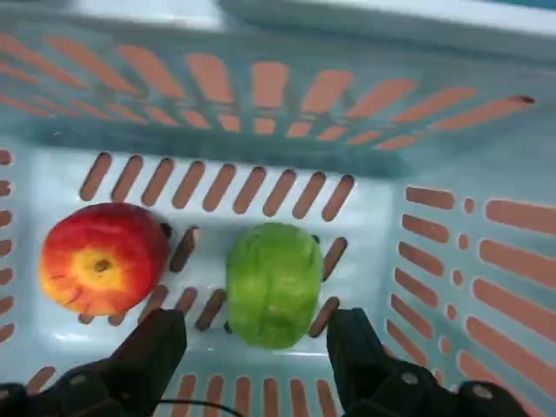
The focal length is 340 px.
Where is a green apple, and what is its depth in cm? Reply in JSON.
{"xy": [274, 285], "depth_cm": 18.2}
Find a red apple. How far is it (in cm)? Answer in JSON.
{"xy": [102, 258], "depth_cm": 18.5}
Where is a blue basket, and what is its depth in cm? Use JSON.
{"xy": [95, 177], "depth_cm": 23.5}
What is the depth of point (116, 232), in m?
0.186
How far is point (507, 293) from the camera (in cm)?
14.4
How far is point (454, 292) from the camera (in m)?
0.177
